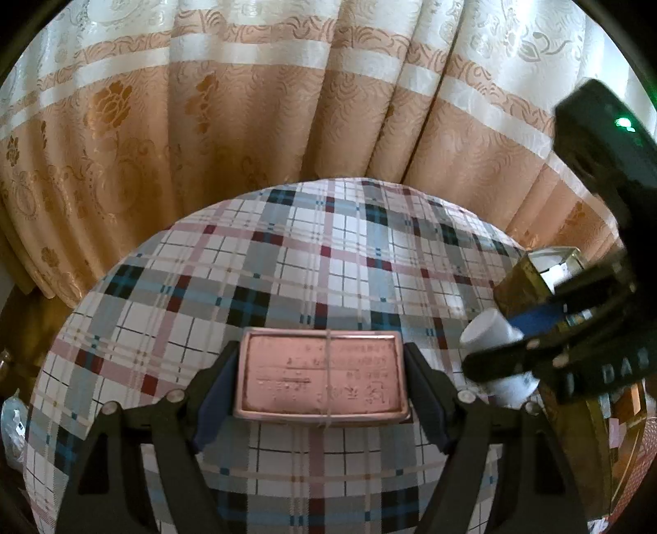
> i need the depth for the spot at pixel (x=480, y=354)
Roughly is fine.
The camera is 126 mm from the spot at pixel (x=480, y=354).
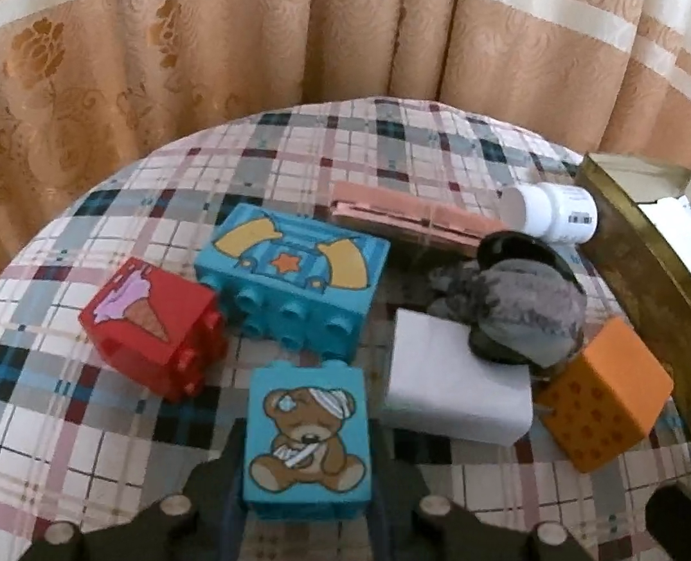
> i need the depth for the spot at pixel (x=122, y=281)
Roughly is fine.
The camera is 118 mm from the spot at pixel (x=122, y=281).
